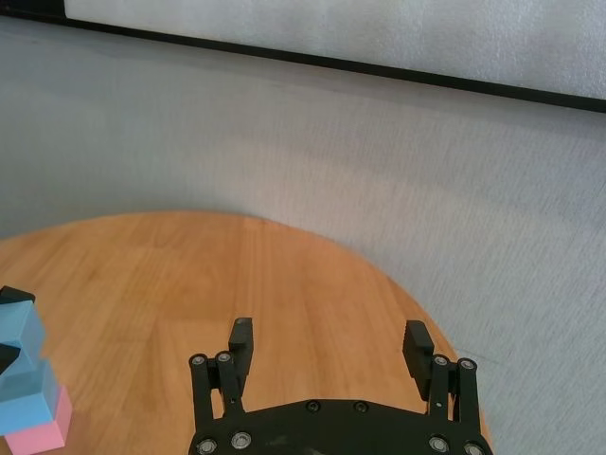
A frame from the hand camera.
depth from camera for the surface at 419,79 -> Looks like 40.3 cm.
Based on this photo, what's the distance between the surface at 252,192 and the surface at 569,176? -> About 41.8 cm.
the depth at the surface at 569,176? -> The depth is 40.7 cm.
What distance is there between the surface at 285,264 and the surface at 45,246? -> Just about 30.7 cm.
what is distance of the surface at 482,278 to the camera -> Roughly 49.4 cm from the viewpoint.
